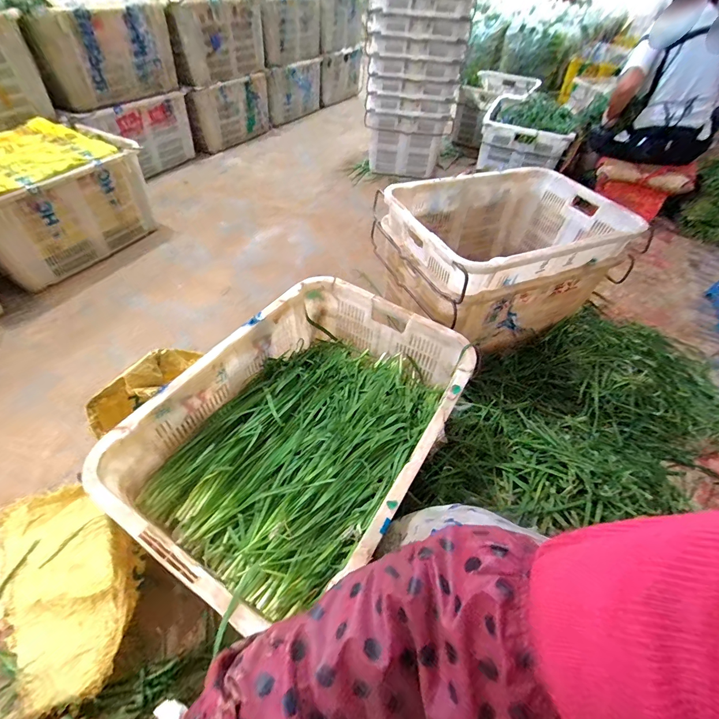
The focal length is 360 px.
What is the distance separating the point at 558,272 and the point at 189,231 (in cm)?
134.2

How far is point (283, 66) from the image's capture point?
203.8 centimetres

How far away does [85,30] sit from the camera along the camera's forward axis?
4.268 ft

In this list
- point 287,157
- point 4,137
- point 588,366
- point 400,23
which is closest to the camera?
point 588,366

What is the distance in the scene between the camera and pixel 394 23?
145.3cm

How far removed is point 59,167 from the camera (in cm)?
112.9

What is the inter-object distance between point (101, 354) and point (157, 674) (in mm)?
879

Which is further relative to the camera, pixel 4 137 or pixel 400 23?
pixel 400 23

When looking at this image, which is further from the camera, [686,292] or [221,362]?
[686,292]

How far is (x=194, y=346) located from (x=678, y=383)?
149.7cm

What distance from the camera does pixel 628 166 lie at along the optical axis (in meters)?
1.509

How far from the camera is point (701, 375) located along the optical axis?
1.142m

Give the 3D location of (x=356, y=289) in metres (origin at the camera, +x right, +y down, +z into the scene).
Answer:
(-0.006, -0.171, 0.892)

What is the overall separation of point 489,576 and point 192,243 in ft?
4.956

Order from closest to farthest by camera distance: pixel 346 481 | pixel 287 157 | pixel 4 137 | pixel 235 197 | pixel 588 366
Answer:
pixel 346 481, pixel 588 366, pixel 4 137, pixel 235 197, pixel 287 157

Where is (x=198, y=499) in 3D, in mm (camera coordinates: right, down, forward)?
(-305, 265, 691)

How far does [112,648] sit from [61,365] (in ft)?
2.686

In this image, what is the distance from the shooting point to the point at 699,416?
1.022 meters

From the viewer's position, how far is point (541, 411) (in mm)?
1024

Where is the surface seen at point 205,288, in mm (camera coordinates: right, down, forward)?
(-561, -258, 1330)

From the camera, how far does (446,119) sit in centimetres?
171.6

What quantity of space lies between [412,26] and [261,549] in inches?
73.86

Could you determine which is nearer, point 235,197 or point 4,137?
point 4,137
